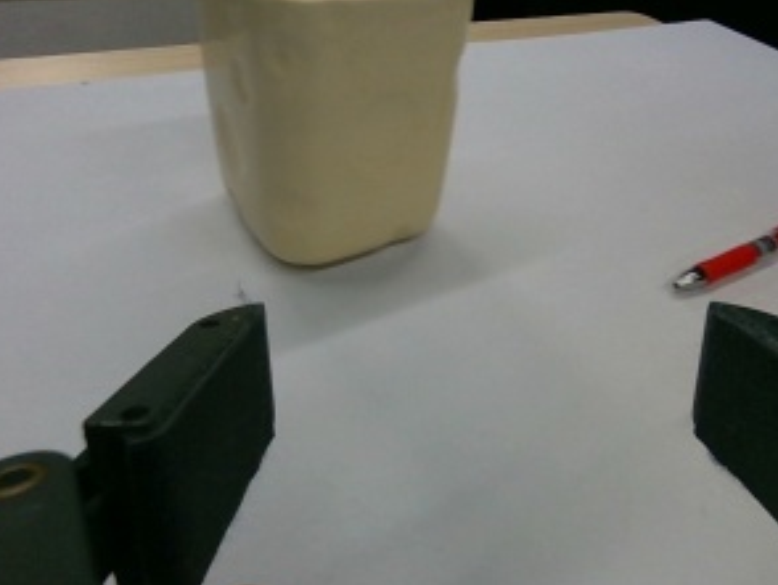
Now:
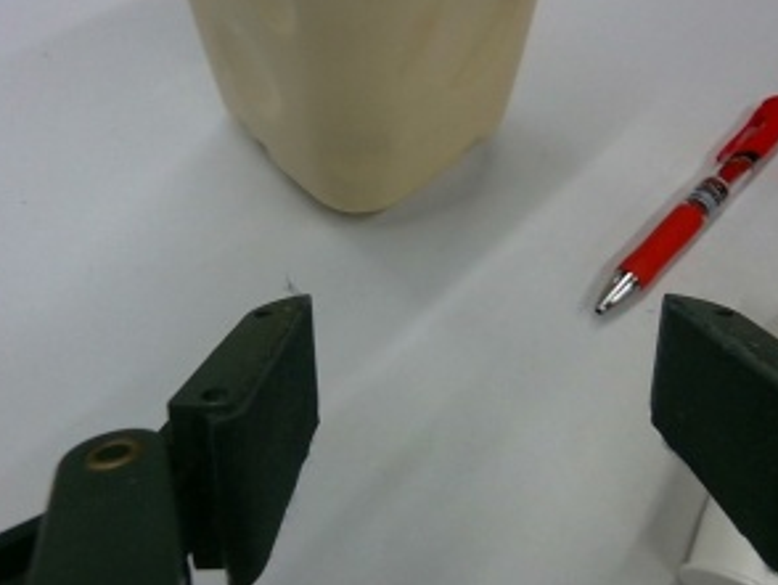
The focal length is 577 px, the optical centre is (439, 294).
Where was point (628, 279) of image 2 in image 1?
[700, 274]
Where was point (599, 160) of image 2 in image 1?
[684, 221]
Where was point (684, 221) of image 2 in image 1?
[743, 253]
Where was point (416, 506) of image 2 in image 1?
[541, 358]
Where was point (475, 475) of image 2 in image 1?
[582, 352]
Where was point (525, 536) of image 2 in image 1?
[613, 390]
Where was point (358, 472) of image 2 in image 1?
[504, 332]
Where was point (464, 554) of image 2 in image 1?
[570, 388]
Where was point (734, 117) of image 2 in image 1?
out of view
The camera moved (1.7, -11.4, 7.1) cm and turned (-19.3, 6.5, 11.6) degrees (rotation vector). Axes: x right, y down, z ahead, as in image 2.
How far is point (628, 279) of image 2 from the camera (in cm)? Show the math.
Match in image 1: (700, 274)
Lens distortion: small
Corrected for the turn = (700, 274) rotated by (19.3, -6.5, -11.6) degrees = (613, 26)
Shift in y = 26 - 279 = -253 px
Pixels from centre = 26 - 294 = -268 px
Depth = (focal length * move down - pixels from centre * move ahead) / shift = (577 * (-11.4) - (-268) * 7.1) / (-253) = (-6577.8 - (-1902.8)) / (-253) = -4675 / (-253) = 18.5 cm
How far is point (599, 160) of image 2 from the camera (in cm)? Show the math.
Match in image 1: (684, 221)
Lens distortion: small
Corrected for the turn = (684, 221) rotated by (19.3, -6.5, -11.6) degrees = (593, -32)
Shift in y = -32 - 160 = -192 px
Pixels from centre = -32 - 294 = -326 px
Depth = (focal length * move down - pixels from centre * move ahead) / shift = (577 * (-11.4) - (-326) * 7.1) / (-192) = (-6577.8 - (-2314.6)) / (-192) = -4263.2 / (-192) = 22.2 cm
